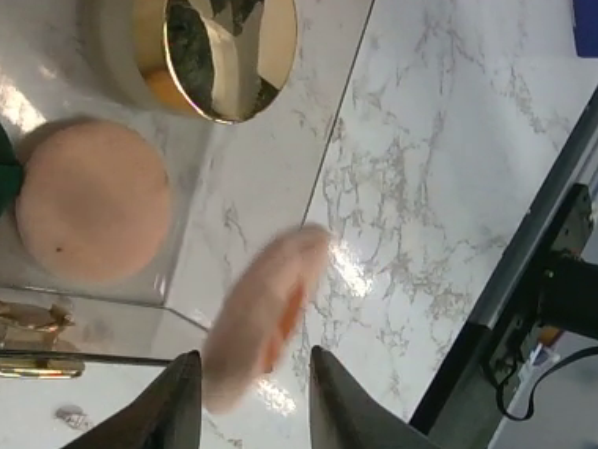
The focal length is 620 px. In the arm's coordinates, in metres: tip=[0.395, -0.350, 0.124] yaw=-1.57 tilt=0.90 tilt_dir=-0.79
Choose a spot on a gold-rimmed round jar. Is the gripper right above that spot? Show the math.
Gold-rimmed round jar: at (191, 21)
Spot straight below the gripper: (72, 278)
Error right in the picture ≈ 0.025 m
Error up in the picture ≈ 0.083 m
Picture right, in the arm's axes = (cos(yaw), sin(yaw)) = (cos(-1.57), sin(-1.57)) = (0.001, -1.000)
Picture up, in the arm's axes = (-sin(yaw), cos(yaw)) = (1.000, 0.001)
Move = error right · picture right + error up · picture up = 0.025 · (0.001, -1.000) + 0.083 · (1.000, 0.001) = (0.083, -0.025) m
Goal = tip + move = (0.395, -0.350) + (0.083, -0.025) = (0.478, -0.375) m
Length of the move = √(0.083² + (-0.025)²) = 0.087 m
Lined up (within 0.02 m)? 0.087 ≥ 0.02, so no
